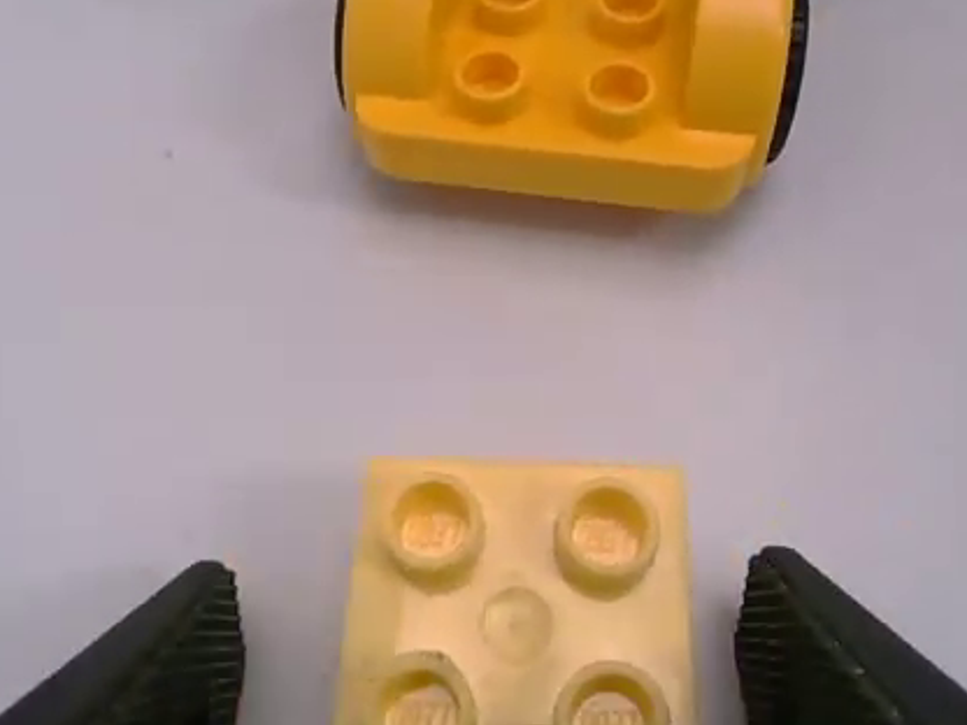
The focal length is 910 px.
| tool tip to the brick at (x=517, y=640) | 1.3 cm |
